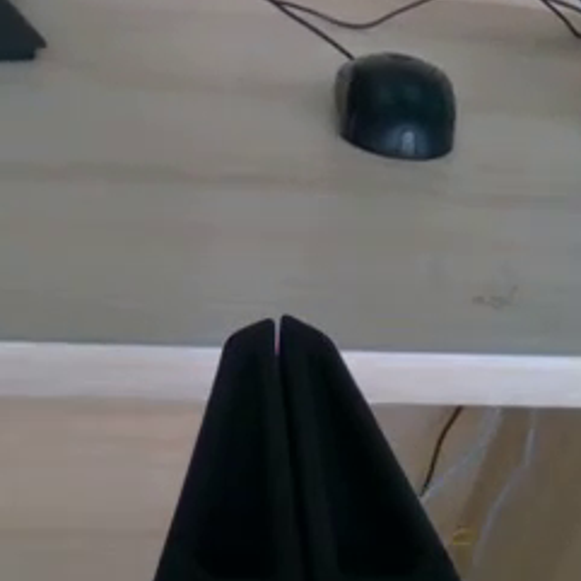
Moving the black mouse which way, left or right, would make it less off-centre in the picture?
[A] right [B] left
B
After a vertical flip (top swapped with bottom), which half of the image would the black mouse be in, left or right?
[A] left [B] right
B
